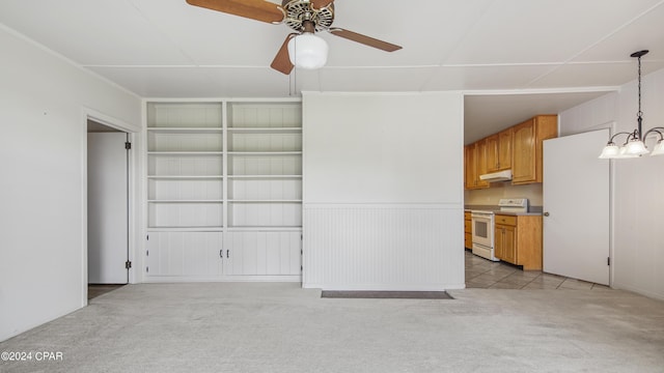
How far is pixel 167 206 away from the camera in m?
4.12

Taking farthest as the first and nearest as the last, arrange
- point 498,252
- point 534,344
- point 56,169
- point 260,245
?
point 498,252
point 260,245
point 56,169
point 534,344

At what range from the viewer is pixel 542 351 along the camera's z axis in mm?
2107

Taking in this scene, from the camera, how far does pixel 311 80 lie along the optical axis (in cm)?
332

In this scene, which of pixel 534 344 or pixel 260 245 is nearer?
pixel 534 344

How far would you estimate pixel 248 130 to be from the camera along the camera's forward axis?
3955 mm

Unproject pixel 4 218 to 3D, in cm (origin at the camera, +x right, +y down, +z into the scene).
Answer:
(-242, 23, 228)

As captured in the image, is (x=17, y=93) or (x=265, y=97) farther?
(x=265, y=97)

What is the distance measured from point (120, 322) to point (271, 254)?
171 cm

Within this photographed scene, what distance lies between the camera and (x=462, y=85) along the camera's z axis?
349 centimetres

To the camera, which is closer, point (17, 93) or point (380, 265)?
point (17, 93)

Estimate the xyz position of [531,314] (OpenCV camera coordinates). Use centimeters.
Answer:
(179, 115, 277)

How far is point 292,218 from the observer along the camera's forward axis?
4.14 m

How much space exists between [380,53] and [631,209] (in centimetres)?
331

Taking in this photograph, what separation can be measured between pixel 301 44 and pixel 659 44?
120 inches

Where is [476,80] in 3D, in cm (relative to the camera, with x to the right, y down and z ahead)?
(156, -115, 333)

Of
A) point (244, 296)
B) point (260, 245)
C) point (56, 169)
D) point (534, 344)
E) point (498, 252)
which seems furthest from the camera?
point (498, 252)

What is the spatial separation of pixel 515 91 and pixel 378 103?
1601 millimetres

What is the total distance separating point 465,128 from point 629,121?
216 cm

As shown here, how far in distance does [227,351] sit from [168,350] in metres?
0.41

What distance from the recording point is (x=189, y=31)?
2.34m

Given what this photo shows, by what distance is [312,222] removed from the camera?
3.69 meters

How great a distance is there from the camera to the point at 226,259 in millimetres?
3938
